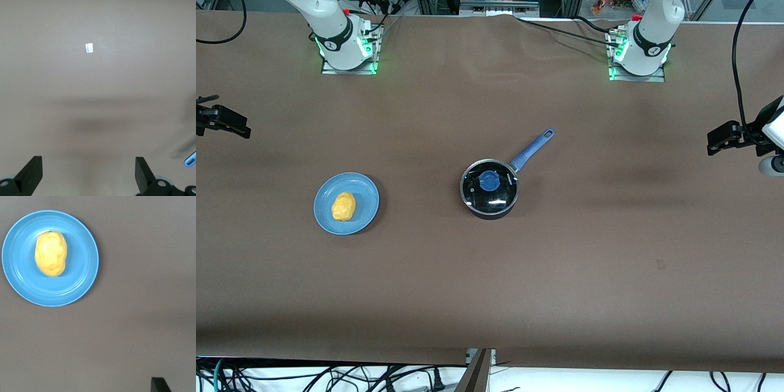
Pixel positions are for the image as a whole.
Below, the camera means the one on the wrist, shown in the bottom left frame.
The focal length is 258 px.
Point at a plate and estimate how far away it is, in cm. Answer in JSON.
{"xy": [80, 268], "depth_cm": 54.7}
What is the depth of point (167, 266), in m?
0.550
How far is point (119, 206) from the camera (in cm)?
52.3
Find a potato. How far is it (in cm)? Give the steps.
Position in the image: (52, 254)
Edges: (50, 231), (50, 276)
Apparent span = 276 - 231 = 45 px
Actual span ≈ 8.8 cm
Distance from the camera = focal length · actual span / apparent span = 258 · 8.8 / 45 = 50.5 cm
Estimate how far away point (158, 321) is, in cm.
57.8
